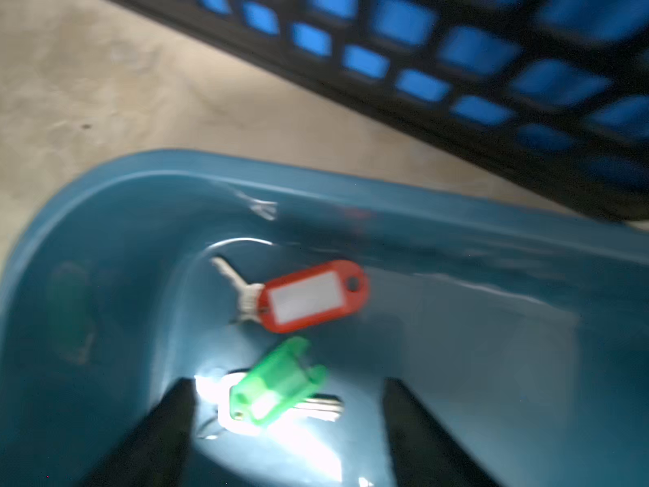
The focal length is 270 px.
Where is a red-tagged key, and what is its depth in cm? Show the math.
Pixel: (323, 293)
Edge pixels: (239, 294), (367, 298)
Span in pixels = sqrt((367 - 239)**2 + (298 - 294)**2) = 128 px
Physical span ~ 5.7 cm
Distance = focal length * physical span / span in pixels = 270 * 5.7 / 128 = 12.0 cm
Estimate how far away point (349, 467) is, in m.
0.121
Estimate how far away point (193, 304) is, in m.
0.130
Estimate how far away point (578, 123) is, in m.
0.075
